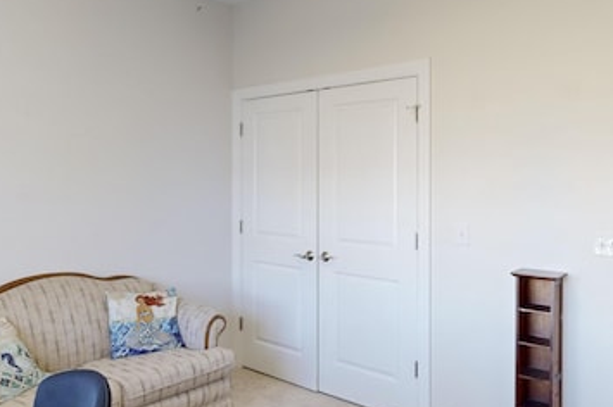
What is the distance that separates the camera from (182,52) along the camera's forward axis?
397 cm

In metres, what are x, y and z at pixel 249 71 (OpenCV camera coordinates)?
(-0.44, -1.01, 4.25)

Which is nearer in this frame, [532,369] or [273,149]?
[532,369]

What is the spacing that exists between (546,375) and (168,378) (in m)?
1.88

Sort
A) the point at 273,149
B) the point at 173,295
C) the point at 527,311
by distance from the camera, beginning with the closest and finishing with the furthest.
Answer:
the point at 527,311, the point at 173,295, the point at 273,149

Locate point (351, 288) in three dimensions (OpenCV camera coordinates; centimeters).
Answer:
(29, 56, 381)

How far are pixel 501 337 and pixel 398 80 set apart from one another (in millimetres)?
1585

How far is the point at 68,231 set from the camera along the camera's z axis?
132 inches

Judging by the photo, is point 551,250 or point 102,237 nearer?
point 551,250

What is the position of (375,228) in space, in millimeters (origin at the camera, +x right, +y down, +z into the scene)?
(429, 153, 3655)

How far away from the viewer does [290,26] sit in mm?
3988

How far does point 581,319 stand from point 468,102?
1252 millimetres

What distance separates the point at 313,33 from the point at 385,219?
4.52 ft

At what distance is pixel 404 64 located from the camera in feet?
11.3

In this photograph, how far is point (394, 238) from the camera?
357 centimetres

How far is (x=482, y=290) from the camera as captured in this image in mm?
3221

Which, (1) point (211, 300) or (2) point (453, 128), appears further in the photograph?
(1) point (211, 300)

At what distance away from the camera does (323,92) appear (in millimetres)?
3846

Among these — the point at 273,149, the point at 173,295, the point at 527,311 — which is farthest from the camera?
the point at 273,149

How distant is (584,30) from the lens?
283 cm

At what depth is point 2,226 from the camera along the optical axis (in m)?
3.05

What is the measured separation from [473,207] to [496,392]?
1.00m

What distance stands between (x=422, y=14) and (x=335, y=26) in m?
0.62
